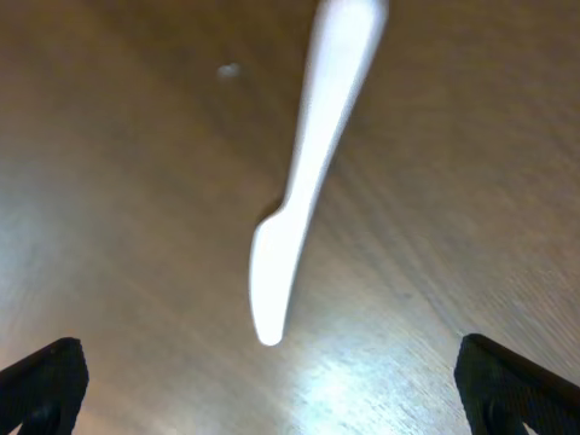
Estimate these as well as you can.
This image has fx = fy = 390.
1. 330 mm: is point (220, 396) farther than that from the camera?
No.
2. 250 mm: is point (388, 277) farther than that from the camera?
No.
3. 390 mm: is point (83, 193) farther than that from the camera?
No.
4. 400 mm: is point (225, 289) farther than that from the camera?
No.
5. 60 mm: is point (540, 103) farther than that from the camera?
Yes.
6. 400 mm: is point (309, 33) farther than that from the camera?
No.
